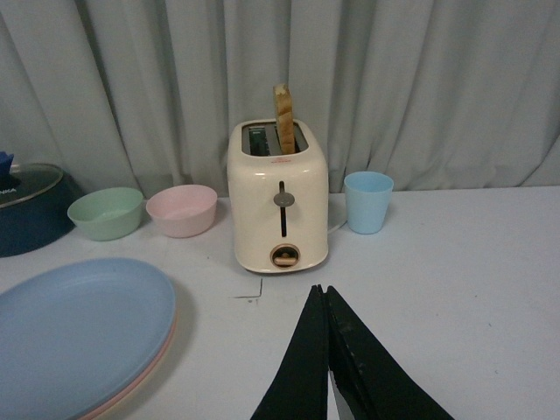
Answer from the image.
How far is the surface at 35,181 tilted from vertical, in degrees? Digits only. 87
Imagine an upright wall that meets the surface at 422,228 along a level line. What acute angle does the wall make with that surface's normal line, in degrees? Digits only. 0
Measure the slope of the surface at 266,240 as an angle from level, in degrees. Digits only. 86
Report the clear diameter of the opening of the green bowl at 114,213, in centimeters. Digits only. 10.4
